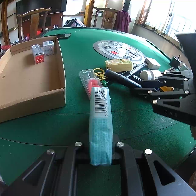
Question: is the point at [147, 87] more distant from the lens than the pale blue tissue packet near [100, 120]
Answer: Yes

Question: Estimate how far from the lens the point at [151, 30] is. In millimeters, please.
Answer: Around 1160 millimeters

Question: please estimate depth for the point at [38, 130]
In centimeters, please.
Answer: Around 11.0 centimeters

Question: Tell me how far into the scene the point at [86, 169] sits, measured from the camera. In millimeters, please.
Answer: Around 91 millimeters

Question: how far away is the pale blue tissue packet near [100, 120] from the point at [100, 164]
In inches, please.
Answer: Around 1.5 inches

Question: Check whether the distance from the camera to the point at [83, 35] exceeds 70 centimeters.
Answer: No

